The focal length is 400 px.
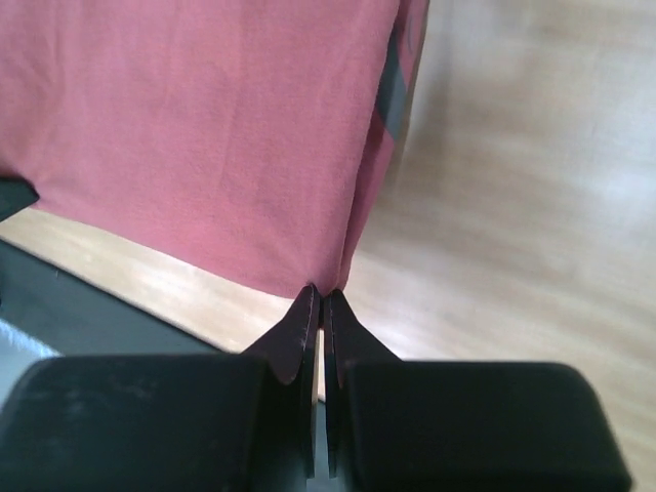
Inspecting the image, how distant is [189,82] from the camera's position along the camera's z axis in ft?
0.519

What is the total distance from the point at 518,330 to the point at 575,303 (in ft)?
0.082

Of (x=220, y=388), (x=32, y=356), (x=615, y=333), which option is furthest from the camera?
(x=32, y=356)

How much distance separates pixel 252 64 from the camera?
145 mm

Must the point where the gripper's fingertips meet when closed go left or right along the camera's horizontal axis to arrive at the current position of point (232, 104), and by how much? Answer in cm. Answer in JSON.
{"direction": "left", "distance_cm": 3.5}

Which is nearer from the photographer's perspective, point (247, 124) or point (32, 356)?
point (247, 124)

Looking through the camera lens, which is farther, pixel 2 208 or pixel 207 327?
pixel 207 327

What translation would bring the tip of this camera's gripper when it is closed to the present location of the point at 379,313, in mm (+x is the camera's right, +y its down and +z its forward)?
(27, 14, 43)

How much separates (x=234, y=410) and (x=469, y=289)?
0.150m

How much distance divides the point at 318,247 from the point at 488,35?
0.091 metres

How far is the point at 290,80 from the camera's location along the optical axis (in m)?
0.143

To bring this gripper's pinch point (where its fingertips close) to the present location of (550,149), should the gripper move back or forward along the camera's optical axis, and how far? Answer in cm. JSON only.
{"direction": "back", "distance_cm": 1.9}

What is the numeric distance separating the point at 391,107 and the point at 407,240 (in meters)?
0.056

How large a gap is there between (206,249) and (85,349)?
9.19 inches

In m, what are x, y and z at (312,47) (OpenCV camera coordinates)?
(-0.006, -0.067, 0.136)

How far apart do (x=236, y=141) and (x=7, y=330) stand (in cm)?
38.7

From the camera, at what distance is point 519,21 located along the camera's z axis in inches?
4.63

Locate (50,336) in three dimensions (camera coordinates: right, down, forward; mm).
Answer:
(-252, 82, 359)

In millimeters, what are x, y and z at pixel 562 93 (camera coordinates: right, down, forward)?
(71, -46, 122)

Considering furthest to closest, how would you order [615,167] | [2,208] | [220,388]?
[2,208]
[615,167]
[220,388]

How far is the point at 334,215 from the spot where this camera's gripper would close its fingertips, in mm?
29

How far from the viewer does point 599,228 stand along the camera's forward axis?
135 mm

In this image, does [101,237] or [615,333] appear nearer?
[615,333]

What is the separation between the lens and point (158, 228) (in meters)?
0.192

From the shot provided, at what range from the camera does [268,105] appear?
0.149m

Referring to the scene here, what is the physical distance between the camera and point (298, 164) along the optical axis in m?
0.151

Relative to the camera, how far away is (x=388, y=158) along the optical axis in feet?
0.488
